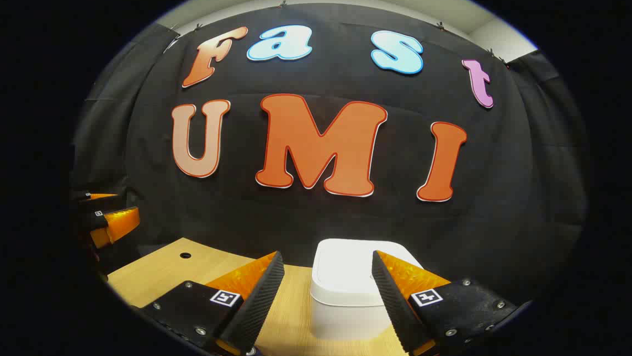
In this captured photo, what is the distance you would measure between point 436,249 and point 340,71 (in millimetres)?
841

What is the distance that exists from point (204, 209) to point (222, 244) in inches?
7.02

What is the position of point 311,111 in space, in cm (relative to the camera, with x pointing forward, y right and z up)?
(46.7, -1.4, 21.0)

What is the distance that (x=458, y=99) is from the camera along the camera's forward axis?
1.437 feet

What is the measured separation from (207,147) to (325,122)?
0.39m

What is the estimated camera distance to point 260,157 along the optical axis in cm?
50.2

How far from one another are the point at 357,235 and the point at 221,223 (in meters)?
0.50

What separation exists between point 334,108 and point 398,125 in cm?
20.3

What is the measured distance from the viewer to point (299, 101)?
0.46 metres

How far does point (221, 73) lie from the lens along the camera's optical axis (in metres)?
0.44

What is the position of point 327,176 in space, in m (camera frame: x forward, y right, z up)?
(0.506, 0.032, 0.006)

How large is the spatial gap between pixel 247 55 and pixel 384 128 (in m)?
0.55

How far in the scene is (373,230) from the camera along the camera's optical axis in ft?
1.81

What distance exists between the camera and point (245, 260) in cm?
60.9

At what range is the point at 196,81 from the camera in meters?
0.45

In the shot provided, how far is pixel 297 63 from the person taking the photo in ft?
1.45

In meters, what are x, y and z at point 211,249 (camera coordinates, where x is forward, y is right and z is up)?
(0.626, -0.471, -0.356)

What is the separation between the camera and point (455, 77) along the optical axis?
0.42 meters
